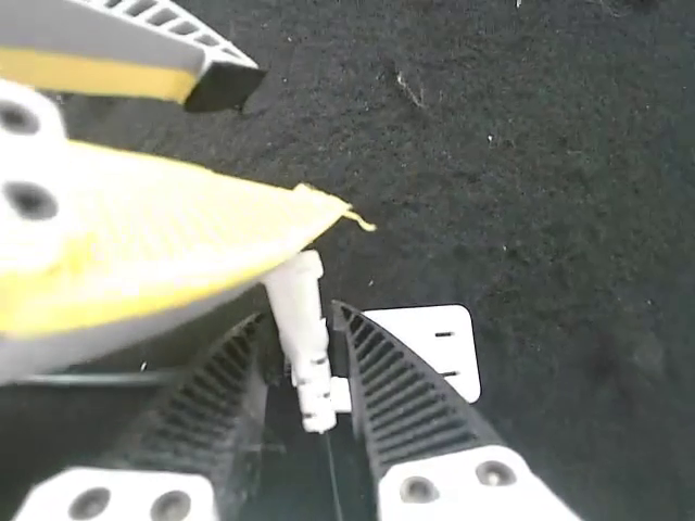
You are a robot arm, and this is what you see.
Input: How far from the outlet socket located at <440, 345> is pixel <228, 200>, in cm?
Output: 9.3 centimeters
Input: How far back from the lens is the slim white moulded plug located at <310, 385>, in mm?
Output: 110 millimeters
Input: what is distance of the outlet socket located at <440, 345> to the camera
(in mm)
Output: 151 millimeters
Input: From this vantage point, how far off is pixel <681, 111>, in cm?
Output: 20.6 centimeters
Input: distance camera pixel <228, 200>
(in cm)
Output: 8.1 centimeters
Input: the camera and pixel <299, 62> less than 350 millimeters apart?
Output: Yep
